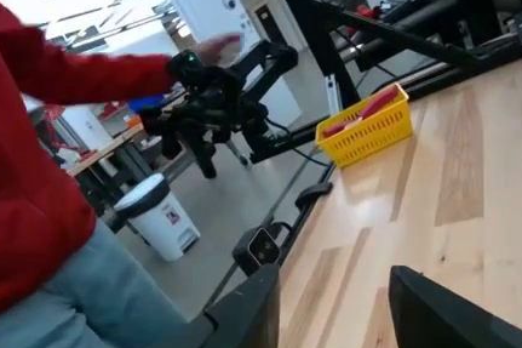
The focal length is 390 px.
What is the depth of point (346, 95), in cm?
76.4
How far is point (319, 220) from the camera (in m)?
0.524
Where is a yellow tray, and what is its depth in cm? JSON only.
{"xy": [359, 141], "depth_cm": 60.0}
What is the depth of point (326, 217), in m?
0.520
